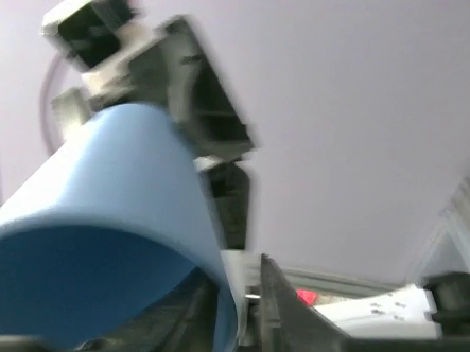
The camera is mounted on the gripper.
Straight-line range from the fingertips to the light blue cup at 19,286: 80 mm.
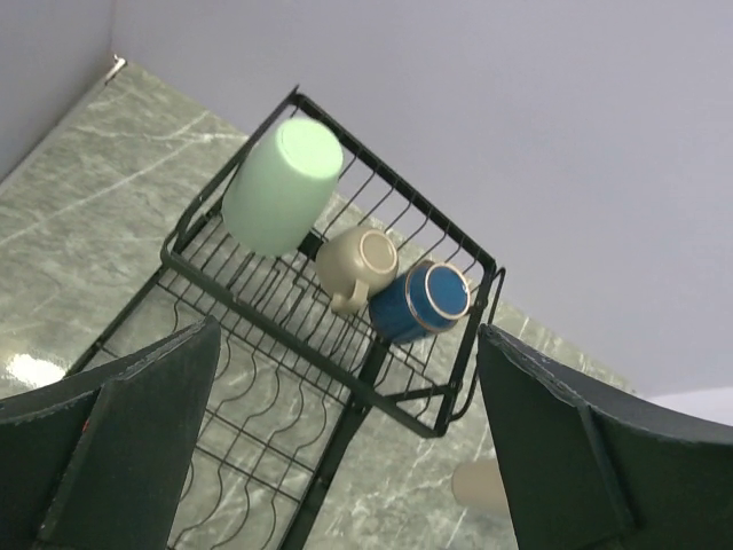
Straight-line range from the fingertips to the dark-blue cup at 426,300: 227 mm.
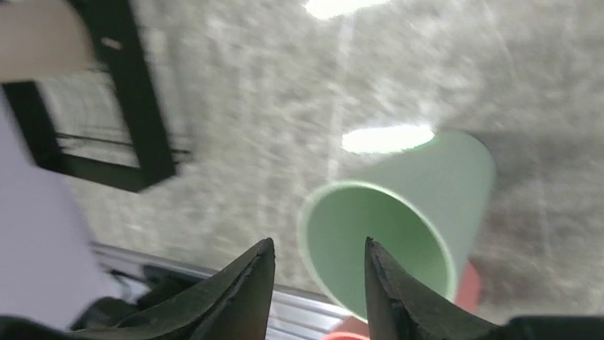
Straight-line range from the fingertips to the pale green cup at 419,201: 54 mm.
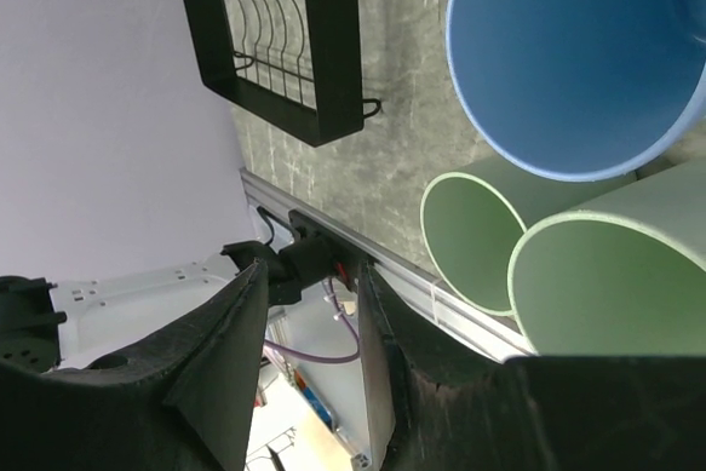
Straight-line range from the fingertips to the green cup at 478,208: 156 mm.
